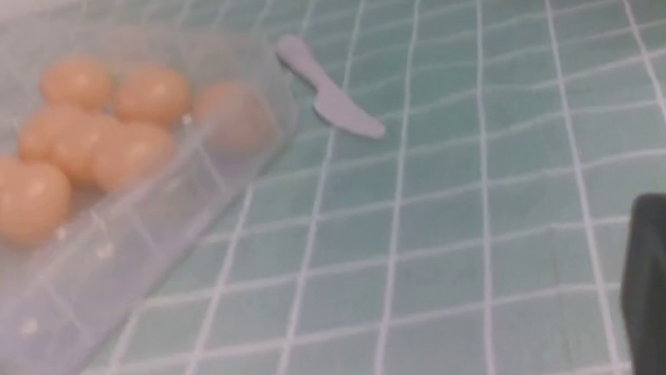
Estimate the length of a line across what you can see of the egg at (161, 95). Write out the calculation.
True size ≈ 5.1 cm
Endpoints: (117, 89), (190, 100)
Size in the image = √((190 - 117)² + (100 - 89)²) = 74 px
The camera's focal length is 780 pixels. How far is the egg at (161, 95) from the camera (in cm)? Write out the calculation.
Depth = focal length · true size / size in the image = 780 · 5.1 / 74 = 53.8 cm
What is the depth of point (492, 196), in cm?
38.4
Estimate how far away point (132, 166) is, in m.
0.469
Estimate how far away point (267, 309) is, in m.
0.377
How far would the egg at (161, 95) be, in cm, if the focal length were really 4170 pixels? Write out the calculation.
Depth = focal length · true size / size in the image = 4170 · 5.1 / 74 = 287.4 cm
